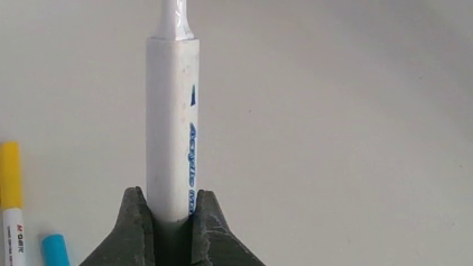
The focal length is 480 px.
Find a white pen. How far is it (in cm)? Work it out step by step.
Pixel: (172, 62)
Endpoints: (146, 160), (196, 161)
Size in pixels = sqrt((196 - 146)^2 + (161 - 160)^2) = 50 px
Actual size: about 1.2 cm
Distance from the camera = focal length * actual size / size in pixels = 480 * 1.2 / 50 = 11.5 cm
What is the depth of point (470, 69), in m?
0.491
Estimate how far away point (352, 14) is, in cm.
47.3
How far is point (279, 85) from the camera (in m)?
0.390
